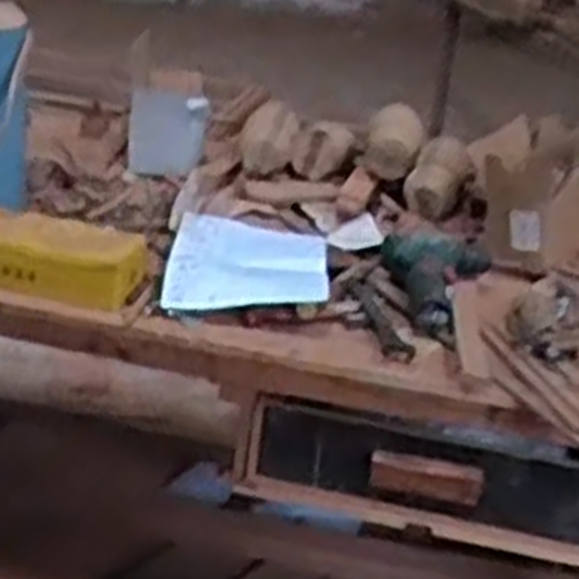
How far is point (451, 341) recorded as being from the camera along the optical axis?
1463 mm

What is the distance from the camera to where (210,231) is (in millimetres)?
1620

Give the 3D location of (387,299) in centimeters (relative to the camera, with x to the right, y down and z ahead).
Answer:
(12.8, 1.3, 152.5)

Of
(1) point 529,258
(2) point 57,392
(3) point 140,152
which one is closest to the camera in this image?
(1) point 529,258

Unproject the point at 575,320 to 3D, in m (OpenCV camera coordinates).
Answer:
(0.365, 0.040, 1.508)

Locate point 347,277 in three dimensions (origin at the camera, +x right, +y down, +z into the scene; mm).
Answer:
(76, -16, 1523)

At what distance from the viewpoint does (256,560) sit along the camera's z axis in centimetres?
195.5

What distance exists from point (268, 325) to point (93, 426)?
111.1cm

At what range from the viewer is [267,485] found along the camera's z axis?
58.23 inches

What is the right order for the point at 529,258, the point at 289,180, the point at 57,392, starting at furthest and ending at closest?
the point at 57,392 → the point at 289,180 → the point at 529,258

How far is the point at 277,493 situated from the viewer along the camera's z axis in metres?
1.48

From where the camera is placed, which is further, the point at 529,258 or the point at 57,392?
the point at 57,392

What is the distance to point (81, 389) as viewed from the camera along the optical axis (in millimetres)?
2537

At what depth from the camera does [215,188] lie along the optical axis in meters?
1.81

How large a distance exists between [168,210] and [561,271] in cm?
58.5

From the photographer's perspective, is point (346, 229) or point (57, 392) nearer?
point (346, 229)

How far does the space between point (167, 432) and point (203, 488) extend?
45.8cm

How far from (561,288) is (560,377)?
248 mm

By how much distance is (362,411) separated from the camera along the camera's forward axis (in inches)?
54.70

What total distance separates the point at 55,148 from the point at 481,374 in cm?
79.7

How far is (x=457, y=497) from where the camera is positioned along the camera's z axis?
138.0cm

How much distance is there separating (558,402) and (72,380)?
56.40 inches
